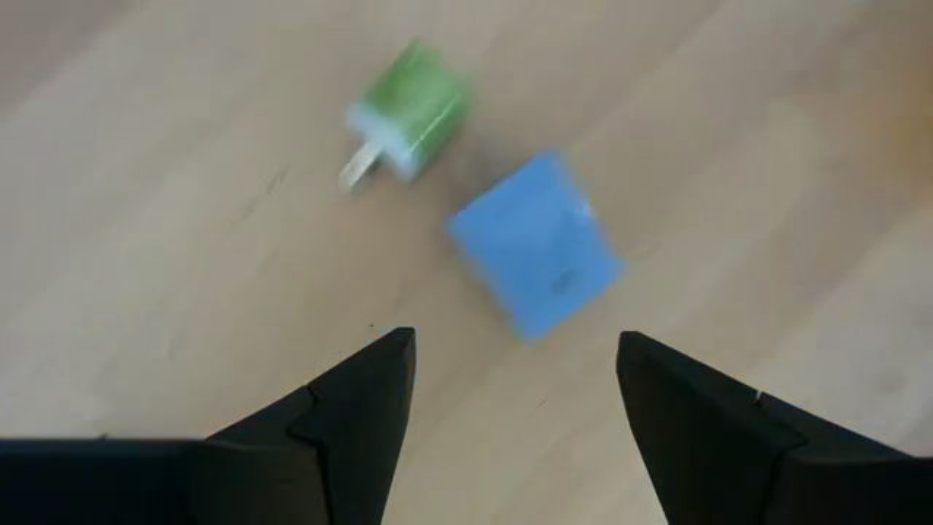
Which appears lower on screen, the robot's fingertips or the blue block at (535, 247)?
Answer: the robot's fingertips
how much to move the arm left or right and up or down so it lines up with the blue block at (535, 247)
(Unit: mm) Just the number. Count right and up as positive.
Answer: 13, 4
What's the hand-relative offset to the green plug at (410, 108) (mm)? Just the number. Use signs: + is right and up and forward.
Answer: -30, 52, 66
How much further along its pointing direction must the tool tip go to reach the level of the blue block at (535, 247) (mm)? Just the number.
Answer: 66
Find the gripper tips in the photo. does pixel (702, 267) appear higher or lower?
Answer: higher
